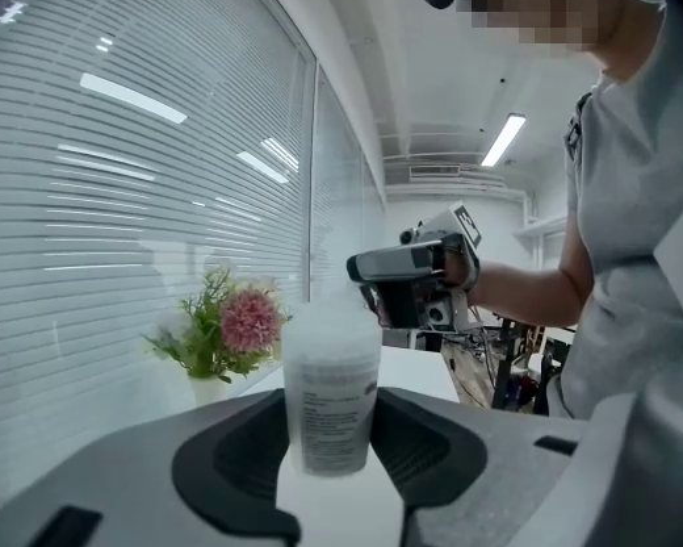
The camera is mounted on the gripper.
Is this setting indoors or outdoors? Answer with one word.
Indoors
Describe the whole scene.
A gripper with black fingers holds a translucent white container with printed text on it. Behind it, a person in a light grey short-sleeved top holds a handheld device near a white table. A pink flower with green leaves stands to the left, in front of windows with horizontal blinds.
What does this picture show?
It shows a gripper holding a translucent white container in a bright room, with a pink flower on the left and a person holding a device on the right.
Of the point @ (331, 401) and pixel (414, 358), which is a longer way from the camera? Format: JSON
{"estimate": "pixel (414, 358)"}
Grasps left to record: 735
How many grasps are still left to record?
735 grasps
